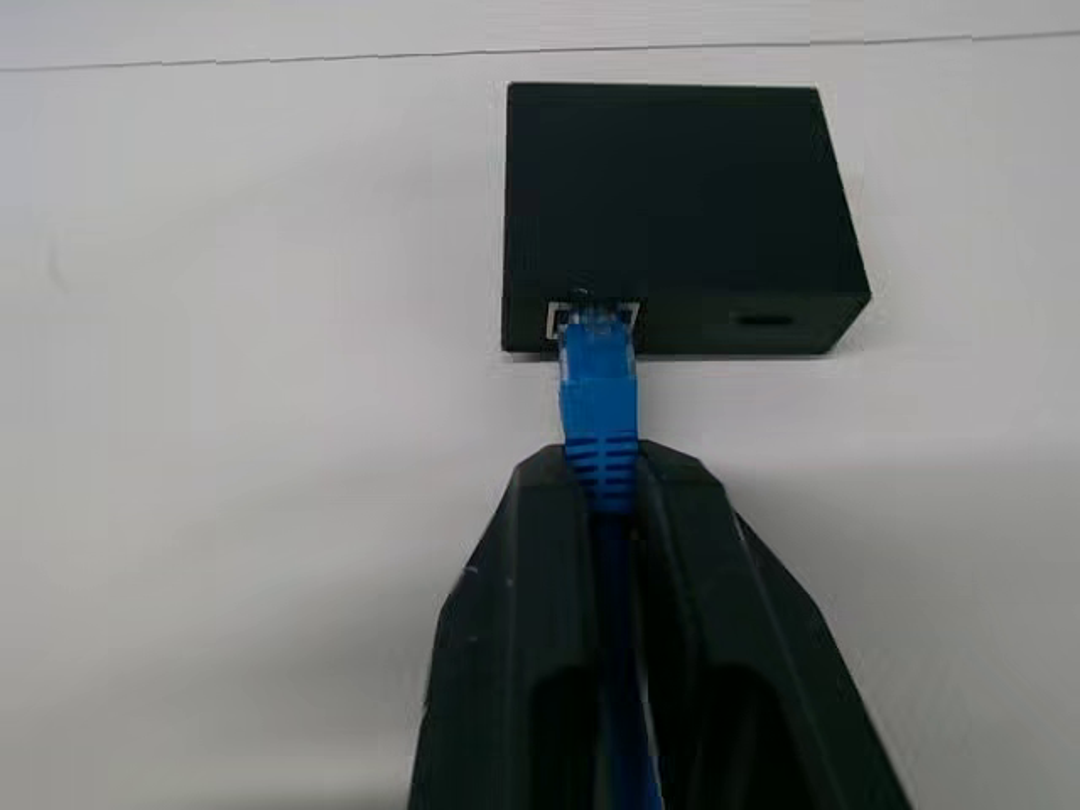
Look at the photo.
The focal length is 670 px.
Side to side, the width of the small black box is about 54 mm.
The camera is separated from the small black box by 104 mm.
